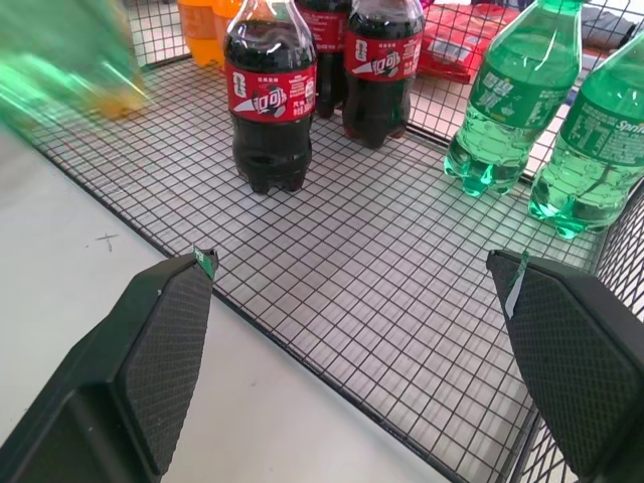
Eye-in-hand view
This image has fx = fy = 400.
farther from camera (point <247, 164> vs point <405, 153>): point <405, 153>
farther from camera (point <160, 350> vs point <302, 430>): point <302, 430>
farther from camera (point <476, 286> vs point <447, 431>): point <476, 286>
